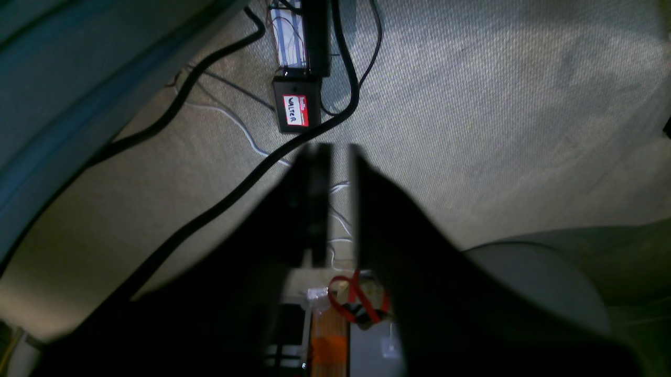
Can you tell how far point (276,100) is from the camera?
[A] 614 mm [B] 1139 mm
A
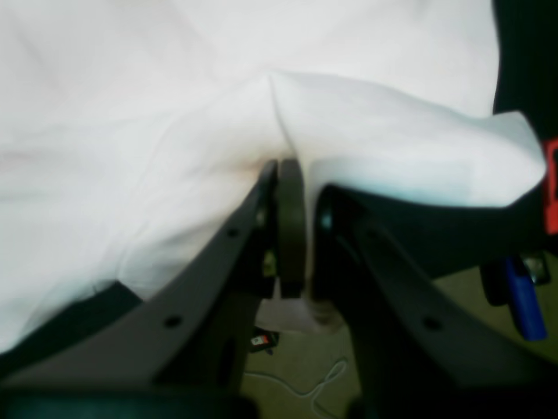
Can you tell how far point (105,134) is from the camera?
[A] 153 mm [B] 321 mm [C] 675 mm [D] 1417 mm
A
